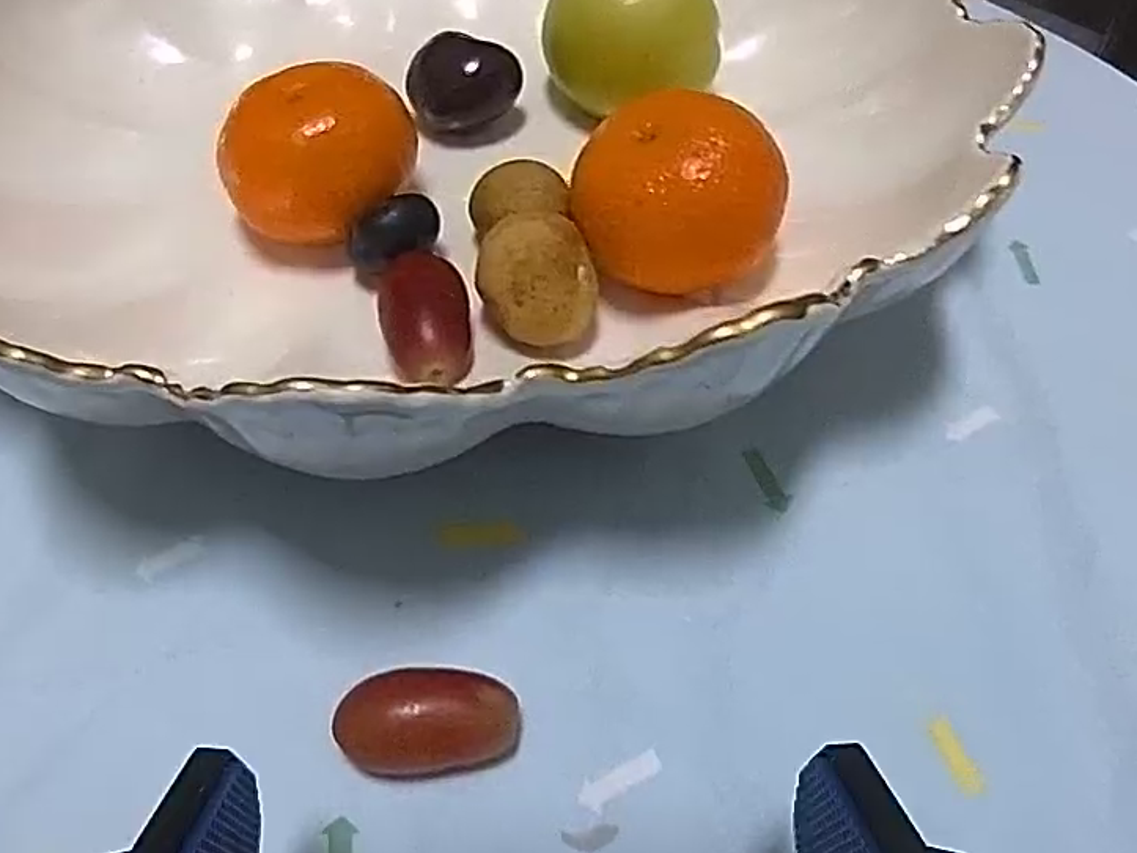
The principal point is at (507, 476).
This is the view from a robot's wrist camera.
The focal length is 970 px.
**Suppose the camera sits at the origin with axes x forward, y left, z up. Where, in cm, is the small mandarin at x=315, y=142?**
(19.6, 4.5, 7.8)

